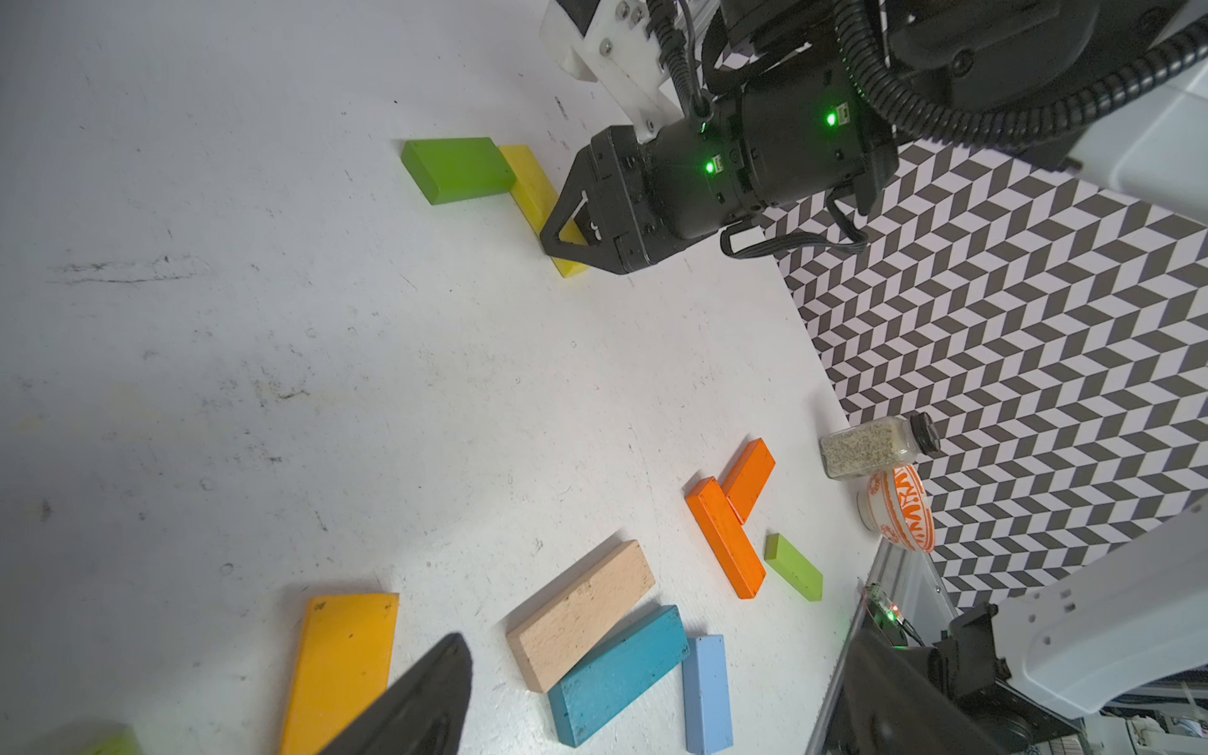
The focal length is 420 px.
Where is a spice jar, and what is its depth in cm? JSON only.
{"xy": [883, 444], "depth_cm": 45.9}
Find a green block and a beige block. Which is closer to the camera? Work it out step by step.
Green block: pixel (459, 168), depth ≈ 25.6 cm
Beige block: pixel (551, 640), depth ≈ 21.2 cm
Compare the depths: 21.2 < 25.6
Answer: beige block
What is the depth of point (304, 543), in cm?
16.8
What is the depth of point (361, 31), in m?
0.258
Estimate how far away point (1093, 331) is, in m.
0.477
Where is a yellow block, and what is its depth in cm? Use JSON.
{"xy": [341, 674], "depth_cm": 15.4}
